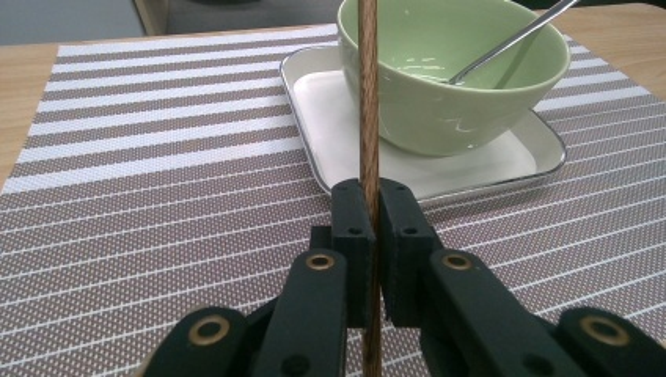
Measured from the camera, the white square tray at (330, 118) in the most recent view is 0.224 metres away.
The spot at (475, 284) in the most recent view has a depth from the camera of 0.064 metres.
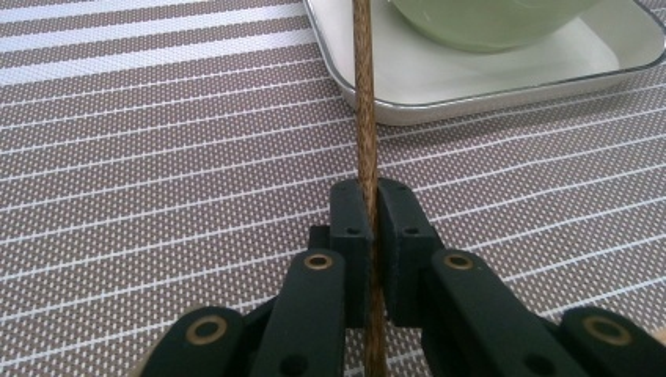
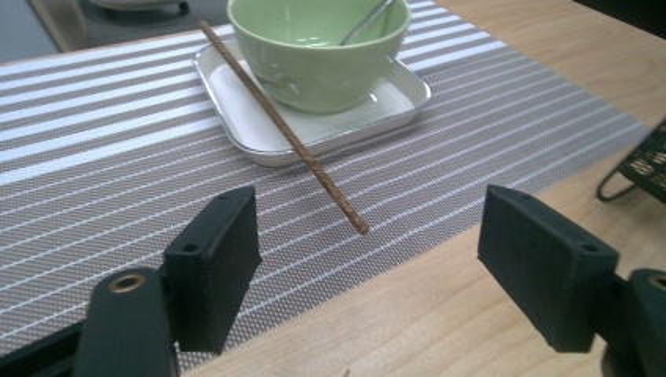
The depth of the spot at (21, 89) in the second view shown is 0.145 metres.
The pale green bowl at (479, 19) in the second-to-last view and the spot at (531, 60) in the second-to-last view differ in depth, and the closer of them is the pale green bowl at (479, 19) in the second-to-last view.
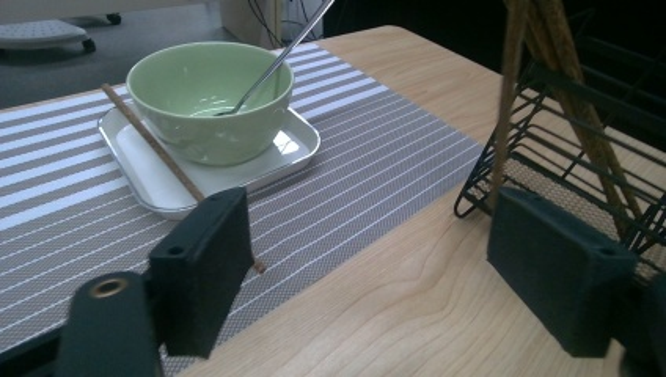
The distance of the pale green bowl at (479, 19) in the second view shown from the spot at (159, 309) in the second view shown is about 0.155 metres.
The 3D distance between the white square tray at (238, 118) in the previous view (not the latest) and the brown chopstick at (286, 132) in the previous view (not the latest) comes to 0.060 metres.
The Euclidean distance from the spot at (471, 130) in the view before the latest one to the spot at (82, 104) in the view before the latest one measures 0.295 metres.
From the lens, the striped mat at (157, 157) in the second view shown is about 0.129 metres away.
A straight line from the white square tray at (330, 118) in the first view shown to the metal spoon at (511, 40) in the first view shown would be 0.116 metres long.
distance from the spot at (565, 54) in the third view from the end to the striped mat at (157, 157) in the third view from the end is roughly 0.189 metres
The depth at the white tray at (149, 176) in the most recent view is 0.266 metres.
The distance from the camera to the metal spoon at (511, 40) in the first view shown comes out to 0.197 metres.
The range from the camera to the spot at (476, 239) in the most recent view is 0.260 metres.
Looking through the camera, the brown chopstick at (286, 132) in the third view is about 0.207 metres away.
